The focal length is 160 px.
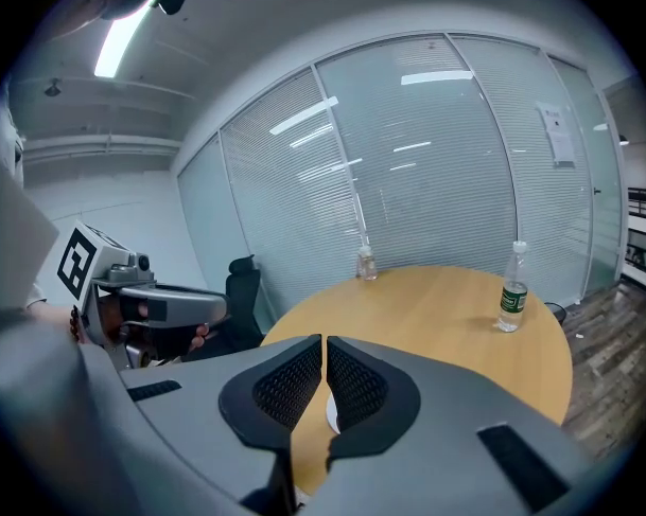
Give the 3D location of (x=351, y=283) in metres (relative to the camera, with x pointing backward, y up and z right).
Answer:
(-0.872, -0.141, 0.158)

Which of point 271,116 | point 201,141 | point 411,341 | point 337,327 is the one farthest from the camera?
point 201,141

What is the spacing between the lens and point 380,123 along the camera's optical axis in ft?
2.559

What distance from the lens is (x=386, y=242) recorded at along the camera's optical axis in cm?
98.1

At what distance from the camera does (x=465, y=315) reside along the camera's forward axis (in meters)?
0.364

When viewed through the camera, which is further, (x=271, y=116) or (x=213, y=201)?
(x=213, y=201)

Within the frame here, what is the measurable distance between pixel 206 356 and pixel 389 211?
1522 millimetres

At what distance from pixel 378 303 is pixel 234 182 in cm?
149.6

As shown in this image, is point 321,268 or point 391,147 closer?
point 391,147

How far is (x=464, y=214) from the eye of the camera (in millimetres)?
755

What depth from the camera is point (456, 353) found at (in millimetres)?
270

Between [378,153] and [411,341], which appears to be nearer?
[411,341]

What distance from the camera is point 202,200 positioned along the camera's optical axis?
151.3 cm

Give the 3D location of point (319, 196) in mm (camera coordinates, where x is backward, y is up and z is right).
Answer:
(-1052, 420, -22)

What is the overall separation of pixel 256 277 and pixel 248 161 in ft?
3.203

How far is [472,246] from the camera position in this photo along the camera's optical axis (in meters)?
0.780

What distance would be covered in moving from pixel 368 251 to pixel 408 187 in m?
0.480

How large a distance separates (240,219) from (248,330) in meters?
0.954

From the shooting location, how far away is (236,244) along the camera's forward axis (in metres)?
1.456

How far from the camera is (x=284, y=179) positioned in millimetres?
1105

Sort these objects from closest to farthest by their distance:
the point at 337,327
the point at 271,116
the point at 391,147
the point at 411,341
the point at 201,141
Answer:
1. the point at 411,341
2. the point at 337,327
3. the point at 391,147
4. the point at 271,116
5. the point at 201,141

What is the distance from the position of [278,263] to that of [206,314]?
48.65 inches

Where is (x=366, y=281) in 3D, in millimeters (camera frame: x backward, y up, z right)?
(-843, -126, 234)
